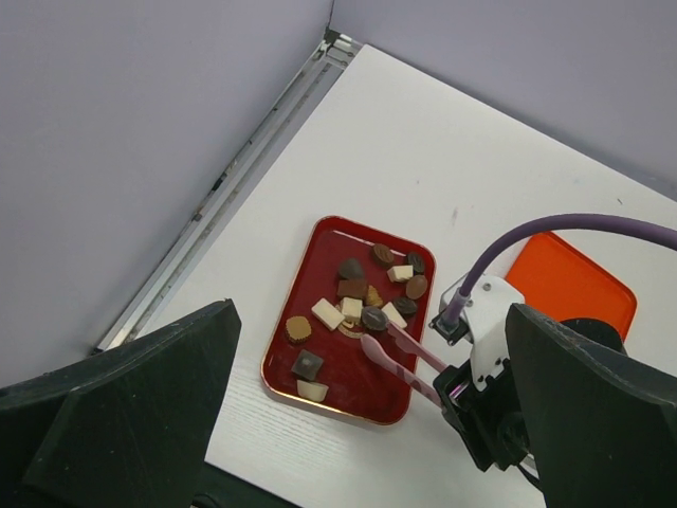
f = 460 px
Seen from the camera, the surface at (24, 325) lies at a depth of 0.43 m.
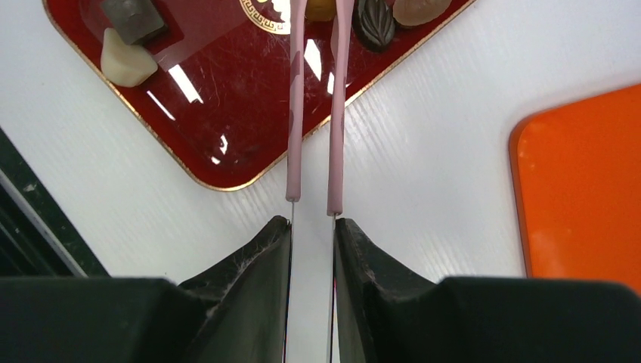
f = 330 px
Seen from the camera, the surface at (191, 235) lies at a depth of 0.23 m.
